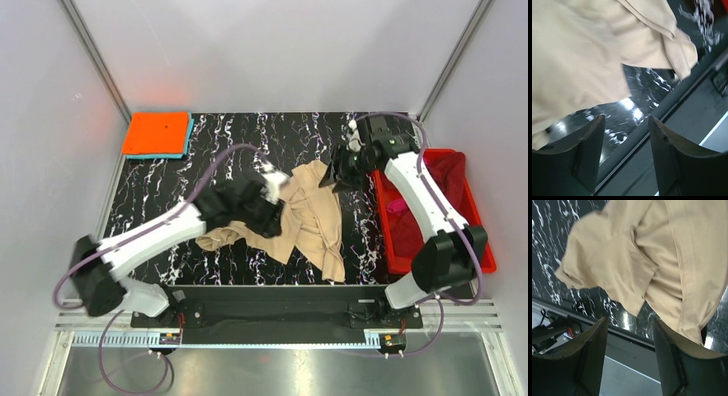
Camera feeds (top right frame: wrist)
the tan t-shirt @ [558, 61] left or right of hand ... Left
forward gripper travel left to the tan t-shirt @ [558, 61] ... 130 millimetres
